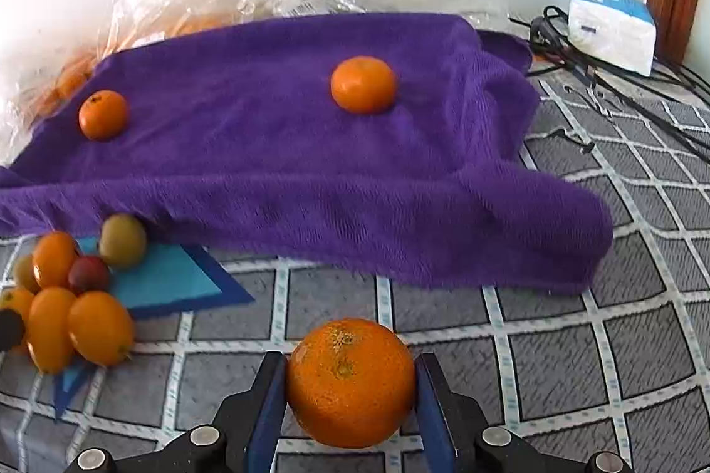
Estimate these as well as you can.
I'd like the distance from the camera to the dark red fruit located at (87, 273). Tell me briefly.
15.7 centimeters or so.
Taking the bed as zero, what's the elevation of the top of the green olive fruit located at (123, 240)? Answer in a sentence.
It reaches 2.4 centimeters.
